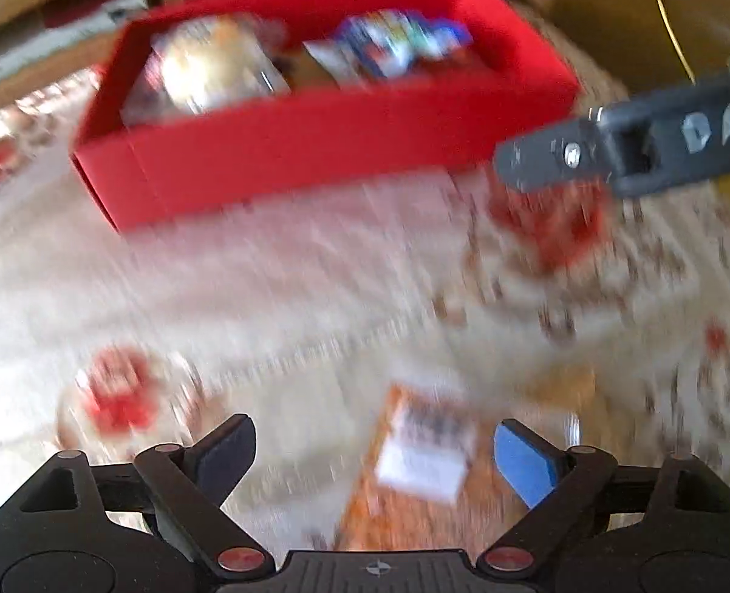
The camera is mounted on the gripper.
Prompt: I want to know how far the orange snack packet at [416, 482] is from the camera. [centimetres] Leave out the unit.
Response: 18.1

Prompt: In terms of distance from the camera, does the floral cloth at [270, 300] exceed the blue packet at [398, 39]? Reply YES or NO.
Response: NO

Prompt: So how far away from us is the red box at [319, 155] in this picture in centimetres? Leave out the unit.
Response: 23.3

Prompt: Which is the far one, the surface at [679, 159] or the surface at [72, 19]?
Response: surface at [72, 19]

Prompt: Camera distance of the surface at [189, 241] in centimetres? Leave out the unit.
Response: 24.1

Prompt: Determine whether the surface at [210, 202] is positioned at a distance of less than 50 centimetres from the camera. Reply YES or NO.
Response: YES

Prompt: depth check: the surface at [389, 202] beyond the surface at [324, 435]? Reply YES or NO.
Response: YES

